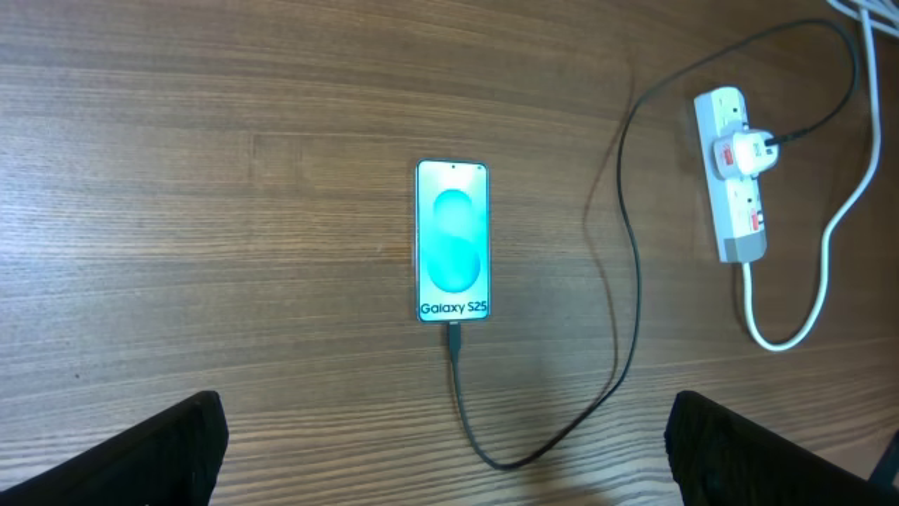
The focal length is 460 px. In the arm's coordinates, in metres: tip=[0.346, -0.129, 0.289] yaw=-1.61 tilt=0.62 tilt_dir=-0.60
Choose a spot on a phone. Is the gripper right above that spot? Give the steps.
Phone: at (451, 182)
Going straight down, the gripper lands at: (319, 312)
Gap right in the picture ≈ 0.114 m
Gap up in the picture ≈ 0.117 m
Picture right, in the arm's axes = (cos(yaw), sin(yaw)) = (cos(-1.61), sin(-1.61)) = (-0.039, -0.999)
Picture up, in the arm's axes = (-sin(yaw), cos(yaw)) = (0.999, -0.039)
Move = gap right * picture right + gap up * picture up = 0.114 * (-0.039, -0.999) + 0.117 * (0.999, -0.039) = (0.112, -0.118) m
New position = tip + move = (0.346, -0.129) + (0.112, -0.118) = (0.458, -0.247) m
Length of the move = sqrt(0.112^2 + (-0.118)^2) = 0.163 m
Lined up (within 0.02 m)? 0.163 >= 0.02, so no
